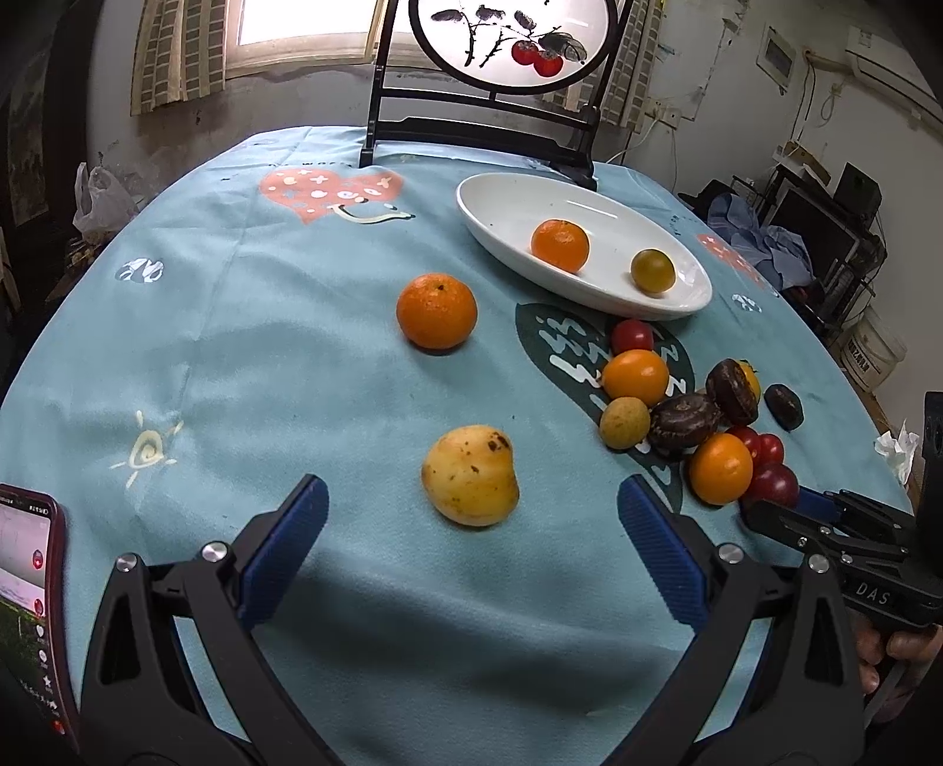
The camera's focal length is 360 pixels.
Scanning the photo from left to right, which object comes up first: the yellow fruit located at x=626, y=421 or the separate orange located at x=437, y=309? the separate orange
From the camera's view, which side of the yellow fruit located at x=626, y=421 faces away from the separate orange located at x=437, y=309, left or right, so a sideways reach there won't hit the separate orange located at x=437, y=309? right
